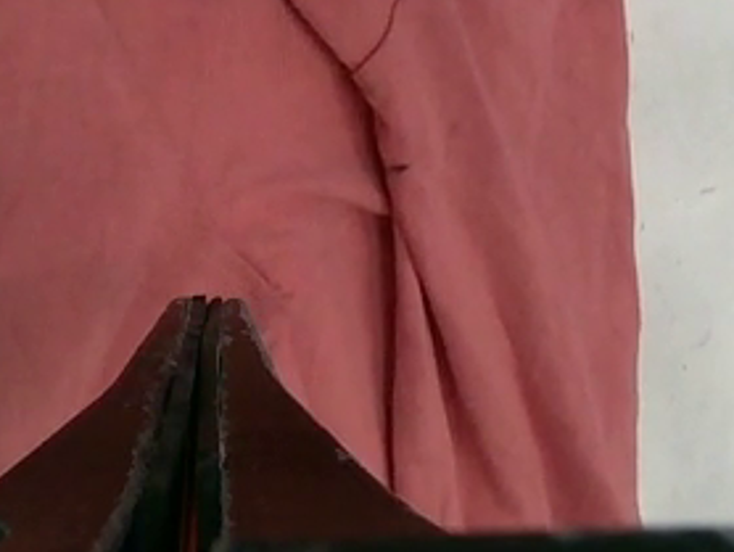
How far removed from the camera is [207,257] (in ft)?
0.702

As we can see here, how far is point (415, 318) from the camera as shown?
10.34 inches

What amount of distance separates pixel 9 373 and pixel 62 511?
0.116 meters

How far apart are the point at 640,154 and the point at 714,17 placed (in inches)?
2.73

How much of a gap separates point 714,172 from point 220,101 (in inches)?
9.75

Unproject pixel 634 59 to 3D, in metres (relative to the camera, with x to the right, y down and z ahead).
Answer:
(0.089, -0.072, 0.346)

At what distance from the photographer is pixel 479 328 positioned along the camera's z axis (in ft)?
0.888

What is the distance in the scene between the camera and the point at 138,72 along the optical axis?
19.5cm

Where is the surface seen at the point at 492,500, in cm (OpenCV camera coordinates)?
(3.4, 6.1, 29.8)

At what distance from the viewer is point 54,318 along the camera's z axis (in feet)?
0.627

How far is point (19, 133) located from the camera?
17.9 centimetres

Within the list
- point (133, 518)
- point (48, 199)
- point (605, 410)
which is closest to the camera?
point (133, 518)

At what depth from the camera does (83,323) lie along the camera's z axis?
0.196 meters

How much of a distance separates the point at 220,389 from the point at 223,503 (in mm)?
28

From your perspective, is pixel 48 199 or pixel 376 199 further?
pixel 376 199

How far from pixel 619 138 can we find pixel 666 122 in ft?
0.182

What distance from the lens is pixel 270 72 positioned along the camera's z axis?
8.55 inches

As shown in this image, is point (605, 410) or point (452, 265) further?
point (605, 410)

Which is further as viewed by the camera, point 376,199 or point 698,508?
point 698,508

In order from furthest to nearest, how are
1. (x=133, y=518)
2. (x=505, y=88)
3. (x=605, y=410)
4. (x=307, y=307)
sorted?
(x=605, y=410), (x=505, y=88), (x=307, y=307), (x=133, y=518)

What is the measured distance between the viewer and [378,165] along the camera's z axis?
0.805 feet

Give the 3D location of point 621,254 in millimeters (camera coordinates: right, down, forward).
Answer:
(78, -7, 328)

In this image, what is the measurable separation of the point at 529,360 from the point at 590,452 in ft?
0.125
